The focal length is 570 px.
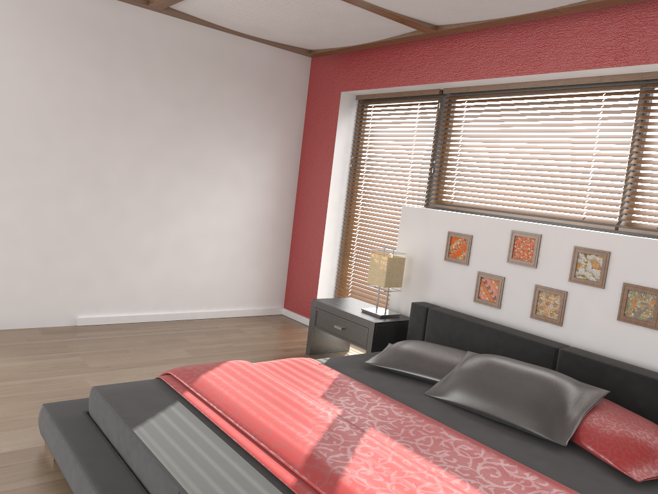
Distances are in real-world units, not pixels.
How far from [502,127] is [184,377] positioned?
104 inches

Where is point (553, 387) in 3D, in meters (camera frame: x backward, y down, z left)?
(-2.52, 0.62, -0.99)

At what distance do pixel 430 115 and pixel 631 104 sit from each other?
61.5 inches

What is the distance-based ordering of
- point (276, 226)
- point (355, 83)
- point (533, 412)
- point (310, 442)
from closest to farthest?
1. point (310, 442)
2. point (533, 412)
3. point (355, 83)
4. point (276, 226)

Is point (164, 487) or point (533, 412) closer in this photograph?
point (164, 487)

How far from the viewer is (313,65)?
5278mm

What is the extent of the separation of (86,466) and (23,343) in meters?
2.14

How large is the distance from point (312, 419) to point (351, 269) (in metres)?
2.90

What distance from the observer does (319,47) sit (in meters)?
4.62

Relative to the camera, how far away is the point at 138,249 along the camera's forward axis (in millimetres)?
4564

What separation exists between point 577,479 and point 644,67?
2.19 metres

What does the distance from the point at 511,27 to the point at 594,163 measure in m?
1.01

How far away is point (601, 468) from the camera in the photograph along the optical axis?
87.4 inches

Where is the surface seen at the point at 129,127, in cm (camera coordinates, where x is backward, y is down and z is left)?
(-438, -92, 153)

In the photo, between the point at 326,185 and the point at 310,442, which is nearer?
the point at 310,442

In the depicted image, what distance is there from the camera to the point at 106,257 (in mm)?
4422

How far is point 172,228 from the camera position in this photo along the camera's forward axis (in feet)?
15.5

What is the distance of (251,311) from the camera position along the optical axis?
17.4 feet

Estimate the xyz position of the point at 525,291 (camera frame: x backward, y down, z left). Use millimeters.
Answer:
(-3397, 266, -1174)

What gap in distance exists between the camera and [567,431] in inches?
93.4

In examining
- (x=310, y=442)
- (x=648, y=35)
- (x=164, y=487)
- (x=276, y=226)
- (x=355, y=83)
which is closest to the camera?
(x=164, y=487)

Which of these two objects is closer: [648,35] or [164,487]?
[164,487]

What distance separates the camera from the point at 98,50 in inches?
164
